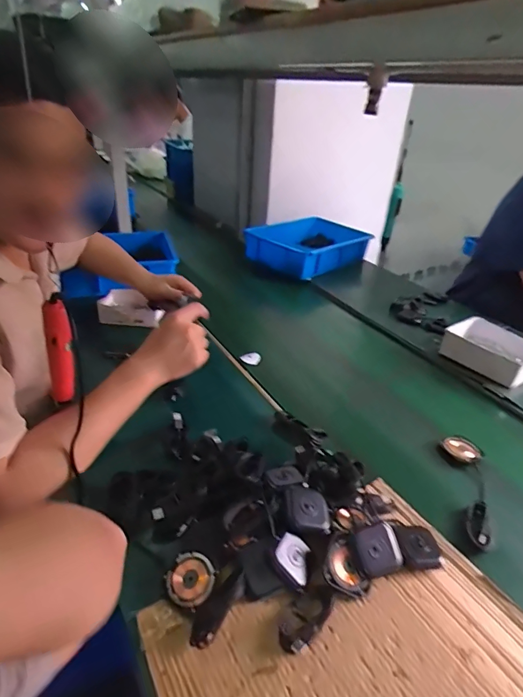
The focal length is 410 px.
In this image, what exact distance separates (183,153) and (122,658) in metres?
1.987

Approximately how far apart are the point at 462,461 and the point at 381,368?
278mm

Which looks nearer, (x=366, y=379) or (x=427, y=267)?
(x=366, y=379)

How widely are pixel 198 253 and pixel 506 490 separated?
136.9 centimetres

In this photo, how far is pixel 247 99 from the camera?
1374 mm

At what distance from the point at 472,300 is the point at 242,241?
81.0 centimetres

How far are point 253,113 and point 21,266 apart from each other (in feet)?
3.440

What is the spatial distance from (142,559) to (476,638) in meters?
0.385

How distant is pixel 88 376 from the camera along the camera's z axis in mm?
878

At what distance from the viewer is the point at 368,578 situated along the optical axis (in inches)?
18.83

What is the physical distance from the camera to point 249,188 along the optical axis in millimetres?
1595

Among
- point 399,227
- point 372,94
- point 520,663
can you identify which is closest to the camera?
point 520,663

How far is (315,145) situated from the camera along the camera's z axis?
4.390 feet

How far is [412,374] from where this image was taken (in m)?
0.872

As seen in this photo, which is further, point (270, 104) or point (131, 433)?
point (270, 104)

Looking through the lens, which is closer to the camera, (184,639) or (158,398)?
(184,639)

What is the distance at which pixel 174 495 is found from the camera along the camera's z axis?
1.807 feet

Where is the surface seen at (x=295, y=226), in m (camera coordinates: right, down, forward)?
(0.123, -0.441, 1.494)

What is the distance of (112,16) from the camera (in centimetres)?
116.1

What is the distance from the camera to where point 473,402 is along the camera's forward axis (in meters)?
0.795

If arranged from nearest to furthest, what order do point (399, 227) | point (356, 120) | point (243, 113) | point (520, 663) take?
point (520, 663) → point (356, 120) → point (243, 113) → point (399, 227)

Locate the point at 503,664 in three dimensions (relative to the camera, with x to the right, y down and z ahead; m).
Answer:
(0.248, 0.324, 0.425)

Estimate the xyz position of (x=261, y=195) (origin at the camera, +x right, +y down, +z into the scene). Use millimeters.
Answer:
(-1, -548, 1480)
